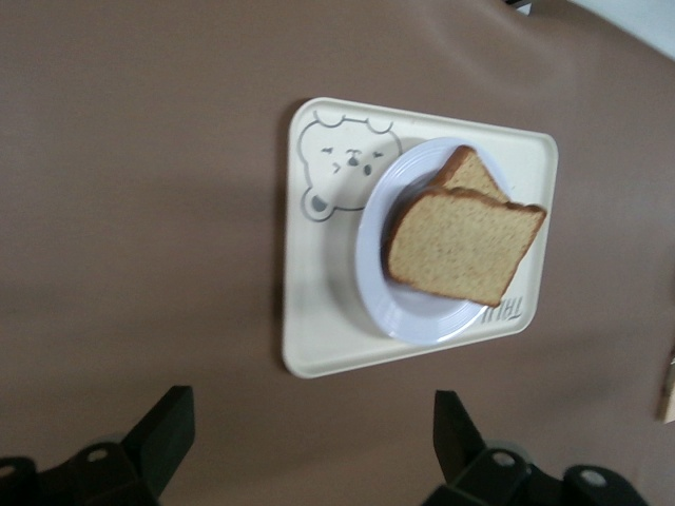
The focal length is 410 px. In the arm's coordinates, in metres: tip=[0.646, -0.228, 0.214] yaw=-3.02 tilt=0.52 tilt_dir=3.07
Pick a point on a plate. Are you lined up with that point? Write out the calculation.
Plate: pixel (413, 316)
Where the gripper would land: (204, 292)
Gap right in the picture: about 0.218 m
Gap up in the picture: about -0.057 m
Picture right, in the arm's axes = (cos(yaw), sin(yaw)) = (cos(-3.02), sin(-3.02)) = (-0.993, -0.121)
Picture up, in the arm's axes = (-sin(yaw), cos(yaw)) = (0.121, -0.993)
Move = gap right * picture right + gap up * picture up = 0.218 * (-0.993, -0.121) + (-0.057) * (0.121, -0.993) = (-0.223, 0.030) m
Target = tip + move = (0.646, -0.228) + (-0.223, 0.030) = (0.423, -0.198) m
Length of the move = sqrt((-0.223)^2 + 0.030^2) = 0.225 m
Lined up (within 0.02 m)? 0.225 >= 0.02, so no
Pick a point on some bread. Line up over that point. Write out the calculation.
Bread: pixel (458, 245)
Where the gripper would land: (204, 292)
Gap right in the picture: about 0.231 m
Gap up in the picture: about 0.029 m
Picture right, in the arm's axes = (cos(yaw), sin(yaw)) = (cos(-3.02), sin(-3.02)) = (-0.993, -0.121)
Picture up, in the arm's axes = (-sin(yaw), cos(yaw)) = (0.121, -0.993)
Move = gap right * picture right + gap up * picture up = 0.231 * (-0.993, -0.121) + 0.029 * (0.121, -0.993) = (-0.226, -0.057) m
Target = tip + move = (0.646, -0.228) + (-0.226, -0.057) = (0.420, -0.285) m
Length of the move = sqrt((-0.226)^2 + (-0.057)^2) = 0.233 m
Lined up to begin with (within 0.02 m)? 0.233 >= 0.02, so no
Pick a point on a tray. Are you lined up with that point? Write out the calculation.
Tray: pixel (343, 142)
Where the gripper would land: (204, 292)
Gap right in the picture: about 0.138 m
Gap up in the picture: about 0.128 m
Picture right, in the arm's axes = (cos(yaw), sin(yaw)) = (cos(-3.02), sin(-3.02)) = (-0.993, -0.121)
Picture up, in the arm's axes = (-sin(yaw), cos(yaw)) = (0.121, -0.993)
Move = gap right * picture right + gap up * picture up = 0.138 * (-0.993, -0.121) + 0.128 * (0.121, -0.993) = (-0.122, -0.144) m
Target = tip + move = (0.646, -0.228) + (-0.122, -0.144) = (0.524, -0.372) m
Length of the move = sqrt((-0.122)^2 + (-0.144)^2) = 0.189 m
Lined up (within 0.02 m)? 0.189 >= 0.02, so no
